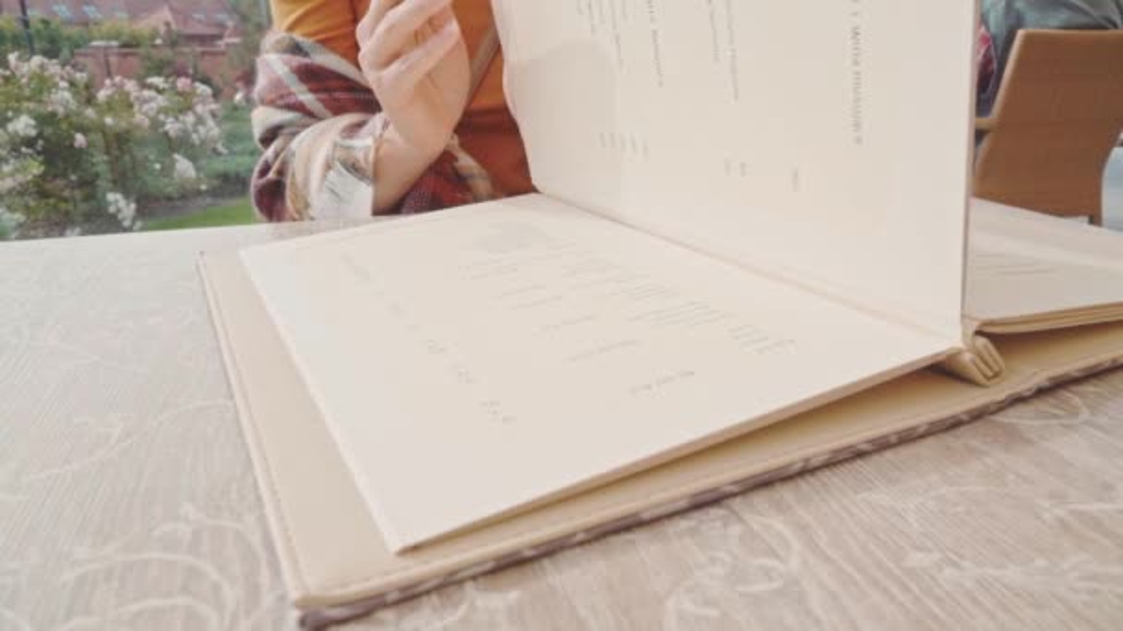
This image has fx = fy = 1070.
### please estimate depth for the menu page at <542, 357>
15 inches.

